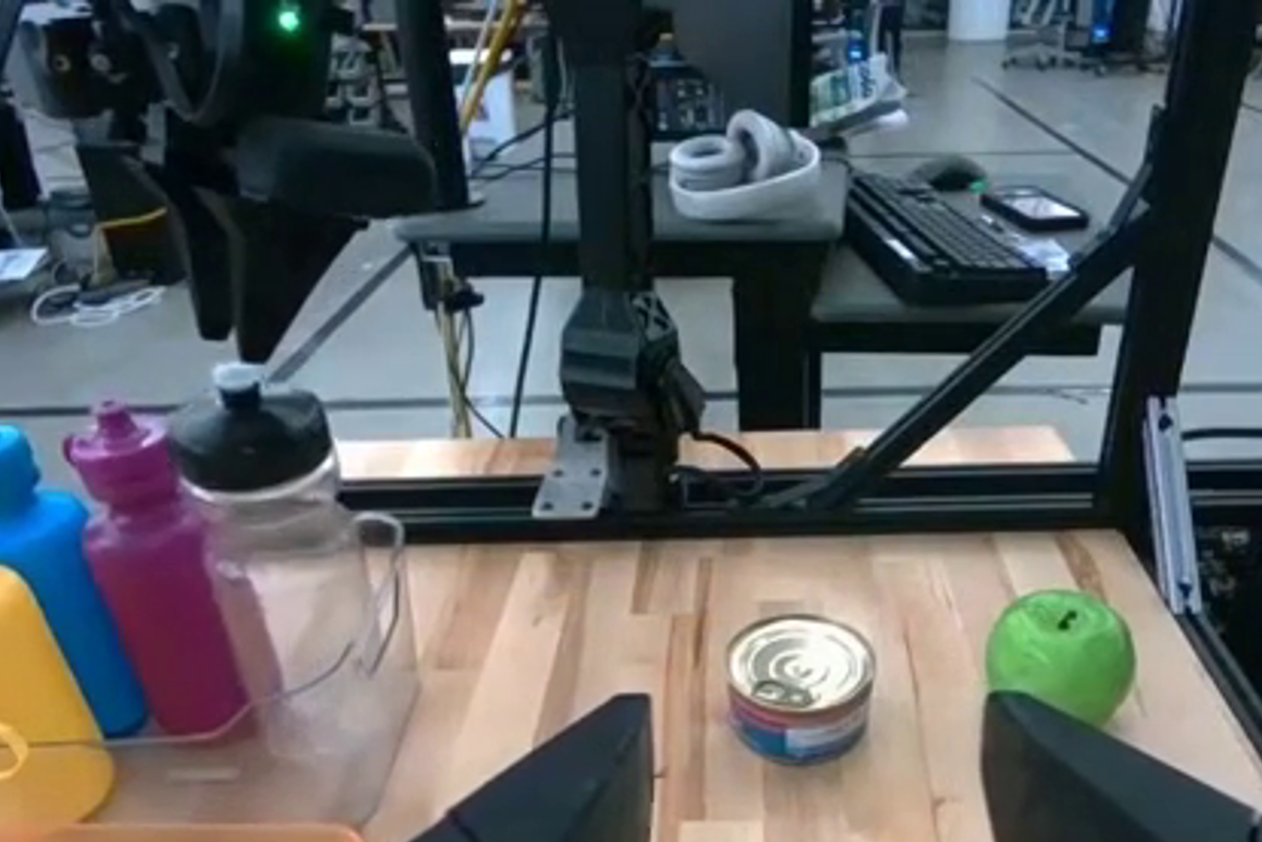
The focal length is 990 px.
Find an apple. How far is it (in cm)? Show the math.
Pixel: (1062, 658)
Opposite edges: (996, 626), (1134, 675)
Span in pixels = √((1134 − 996)² + (675 − 626)²) = 146 px
Real span ≈ 7.6 cm
Distance from the camera = focal length × real span / span in pixels = 990 × 7.6 / 146 = 51.5 cm
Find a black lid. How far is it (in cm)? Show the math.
Pixel: (250, 439)
Opposite edges: (168, 428), (326, 428)
Span in pixels = 326 − 168 = 158 px
Real span ≈ 7.1 cm
Distance from the camera = focal length × real span / span in pixels = 990 × 7.1 / 158 = 44.5 cm
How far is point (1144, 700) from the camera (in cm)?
58.5
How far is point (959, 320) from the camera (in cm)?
99.0
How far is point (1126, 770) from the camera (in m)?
0.085
